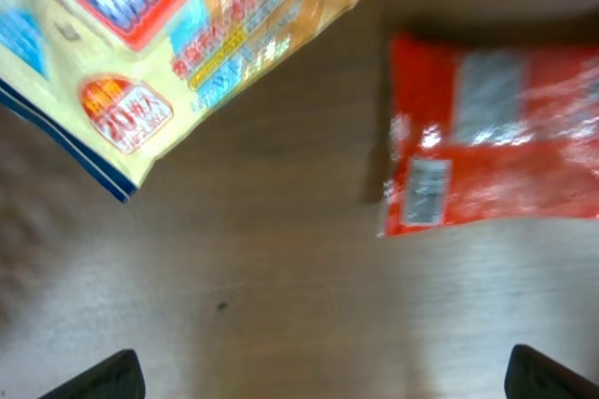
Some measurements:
Forward gap along the gripper's axis between gripper tips and the yellow snack packet @ 116,70? Use centimetres. Just the number.
=> 11.9
Robot: what's my move to the red packet @ 528,124 in my own frame, on all axes? Use centimetres. Just the number. Count right and up and forward as positive.
=> [+10.3, +2.8, +13.8]
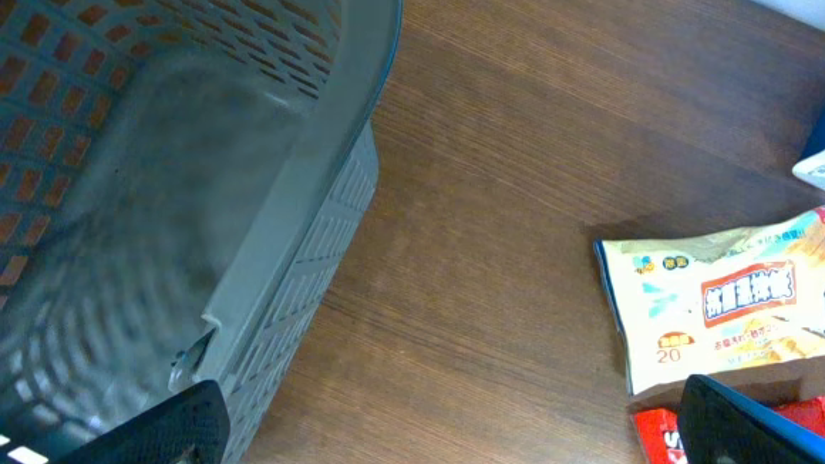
Forward gap along the gripper's axis between gripper tips and the yellow snack packet @ 750,296? Use centimetres. Just the number.
=> 25.5
Robot: what's my move to the grey perforated basket @ 191,88 in my own frame, on all axes? Use centimetres. Just the number. Use signs: + is right and up and forward.
=> [-23.4, +1.4, +34.9]
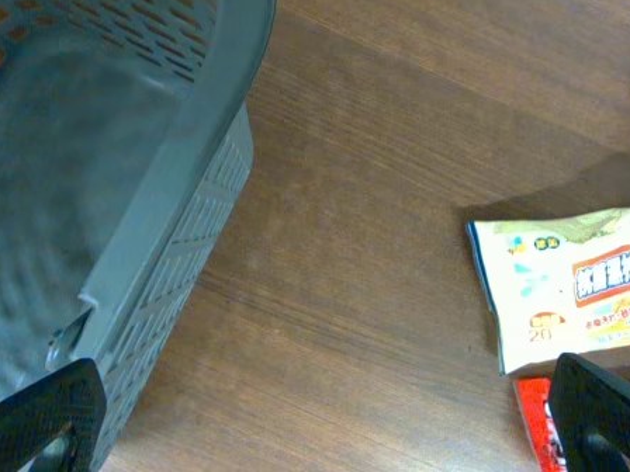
Forward gap along the gripper's axis between gripper tips and the grey perforated basket @ 68,70? Use centimetres. Just the number.
=> 35.0
